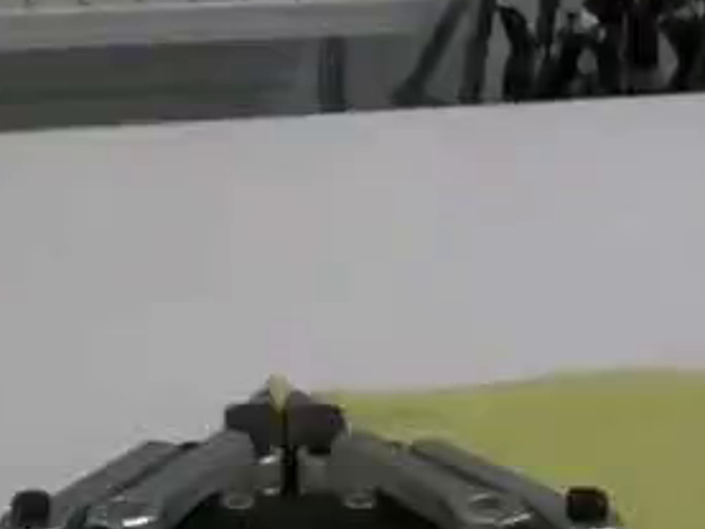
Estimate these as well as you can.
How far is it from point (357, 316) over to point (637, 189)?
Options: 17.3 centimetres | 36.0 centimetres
17.3 centimetres
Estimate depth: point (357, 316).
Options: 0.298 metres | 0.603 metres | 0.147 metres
0.298 metres
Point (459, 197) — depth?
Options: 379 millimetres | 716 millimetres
379 millimetres
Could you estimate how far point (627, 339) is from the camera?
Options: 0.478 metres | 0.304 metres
0.304 metres
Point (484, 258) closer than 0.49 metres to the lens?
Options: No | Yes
Yes
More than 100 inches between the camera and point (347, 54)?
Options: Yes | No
No
